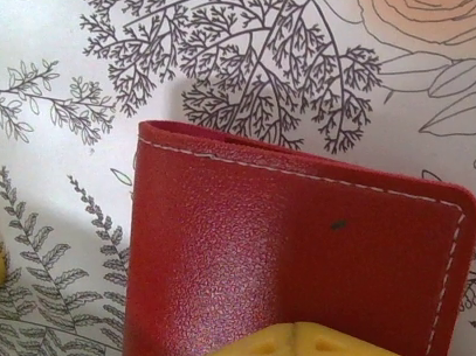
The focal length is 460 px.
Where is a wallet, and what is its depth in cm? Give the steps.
Location: (257, 235)
Edge pixels: (130, 256), (464, 278)
Size in the image = √((464 - 130)² + (278 - 256)²) = 335 px
Physical size ≈ 7.1 cm
Distance from the camera = focal length · physical size / size in the image = 460 · 7.1 / 335 = 9.7 cm
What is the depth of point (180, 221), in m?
0.095
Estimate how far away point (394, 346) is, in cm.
8.7
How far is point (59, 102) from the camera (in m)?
0.128
